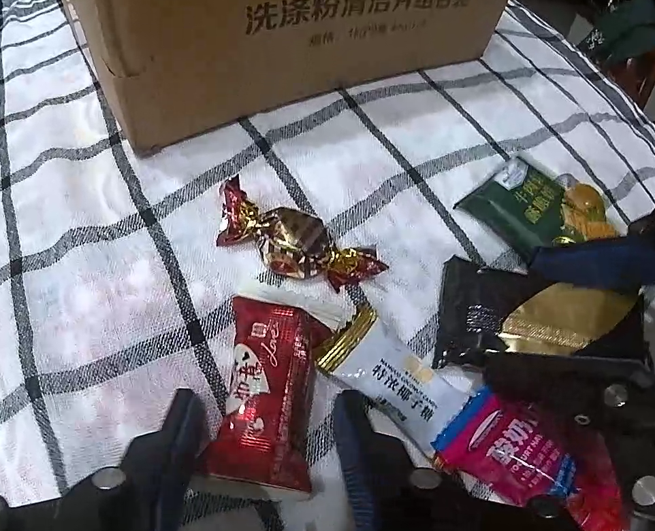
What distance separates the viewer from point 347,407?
10.8 centimetres

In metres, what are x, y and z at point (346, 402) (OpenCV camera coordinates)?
(0.006, 0.037, 0.110)

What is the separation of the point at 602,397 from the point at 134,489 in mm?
112

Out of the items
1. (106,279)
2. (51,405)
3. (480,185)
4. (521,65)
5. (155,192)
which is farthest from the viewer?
(521,65)

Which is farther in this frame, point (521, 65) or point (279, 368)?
point (521, 65)

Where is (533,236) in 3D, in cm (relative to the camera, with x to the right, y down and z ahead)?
(8.5, -1.3, 15.7)

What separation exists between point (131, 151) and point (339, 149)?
0.093m

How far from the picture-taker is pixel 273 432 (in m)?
0.104

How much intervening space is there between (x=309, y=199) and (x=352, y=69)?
0.081m

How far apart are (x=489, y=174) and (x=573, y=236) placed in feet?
0.178

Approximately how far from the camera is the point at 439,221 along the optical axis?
0.171 metres

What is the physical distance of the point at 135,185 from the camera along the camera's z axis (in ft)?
0.517

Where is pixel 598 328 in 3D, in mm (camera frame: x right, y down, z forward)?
(98, 20, 126)

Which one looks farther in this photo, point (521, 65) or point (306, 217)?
point (521, 65)

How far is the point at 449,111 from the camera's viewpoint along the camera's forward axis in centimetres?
21.3

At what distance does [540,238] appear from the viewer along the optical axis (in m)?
0.155

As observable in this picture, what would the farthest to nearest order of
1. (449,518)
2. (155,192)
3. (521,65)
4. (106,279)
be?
(521,65), (155,192), (106,279), (449,518)

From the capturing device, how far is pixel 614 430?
80 mm

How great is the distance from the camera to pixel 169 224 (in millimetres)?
151

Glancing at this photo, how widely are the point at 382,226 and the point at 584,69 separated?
0.294 m

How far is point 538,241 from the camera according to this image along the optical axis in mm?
155

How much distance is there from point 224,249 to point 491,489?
4.99 inches

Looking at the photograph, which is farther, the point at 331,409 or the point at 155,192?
the point at 155,192
